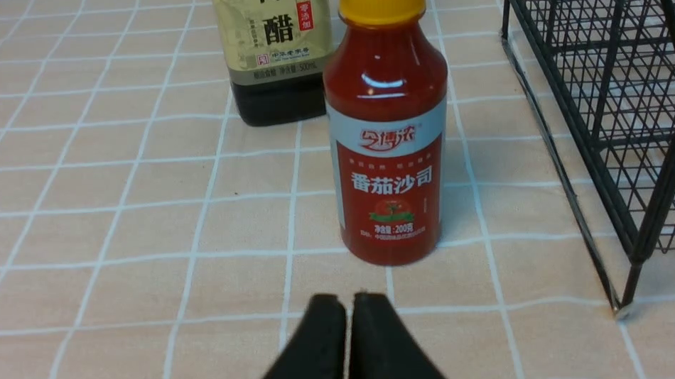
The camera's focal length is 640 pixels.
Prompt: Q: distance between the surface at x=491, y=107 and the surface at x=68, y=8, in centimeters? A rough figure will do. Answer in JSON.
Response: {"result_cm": 37}

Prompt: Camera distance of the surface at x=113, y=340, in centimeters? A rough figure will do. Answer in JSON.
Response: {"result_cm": 28}

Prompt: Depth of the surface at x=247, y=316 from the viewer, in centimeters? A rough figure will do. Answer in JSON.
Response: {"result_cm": 29}

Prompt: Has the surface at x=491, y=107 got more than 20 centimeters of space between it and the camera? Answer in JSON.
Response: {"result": true}

